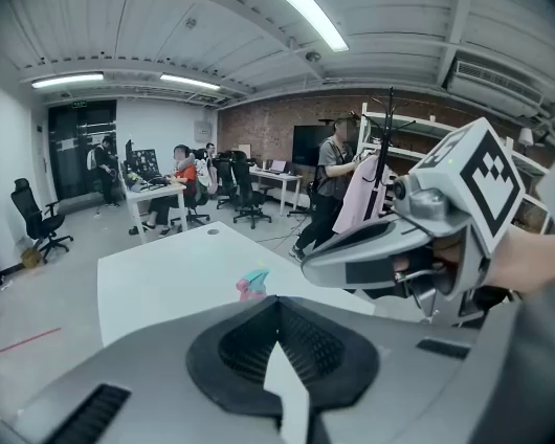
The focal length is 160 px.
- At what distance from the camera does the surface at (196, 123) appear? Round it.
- 176 inches.
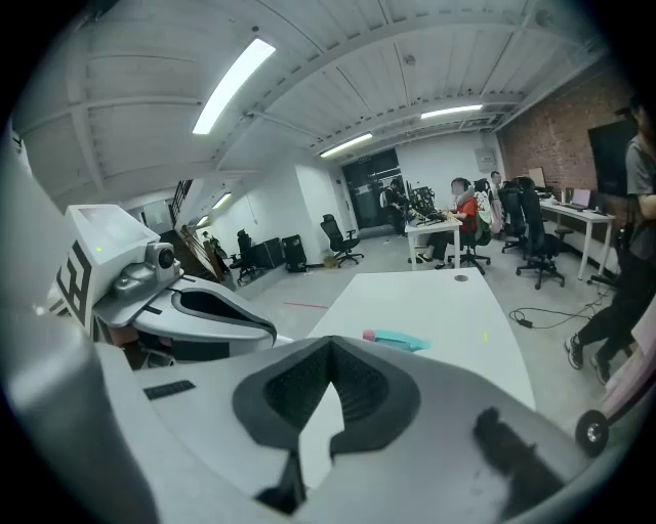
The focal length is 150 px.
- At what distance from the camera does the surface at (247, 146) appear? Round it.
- 106 inches.
